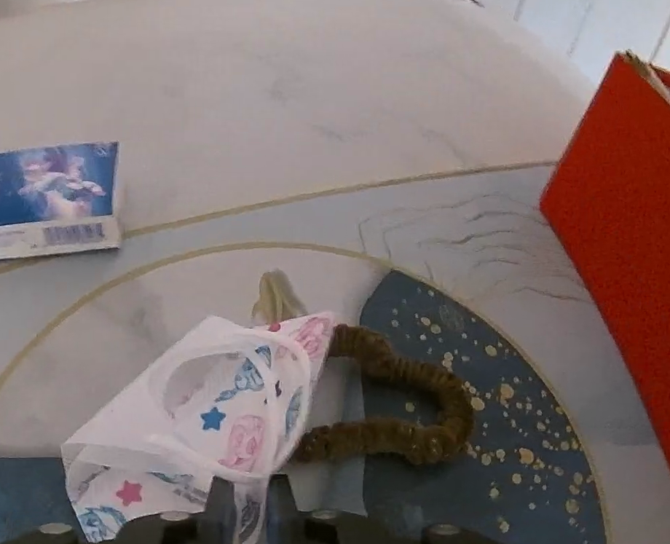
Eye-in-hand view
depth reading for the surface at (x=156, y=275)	8.4 in
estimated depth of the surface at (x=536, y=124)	14.7 in
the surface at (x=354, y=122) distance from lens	12.5 in
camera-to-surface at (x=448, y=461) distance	7.3 in
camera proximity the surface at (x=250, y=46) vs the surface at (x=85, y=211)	the surface at (x=85, y=211)
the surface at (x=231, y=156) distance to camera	10.8 in
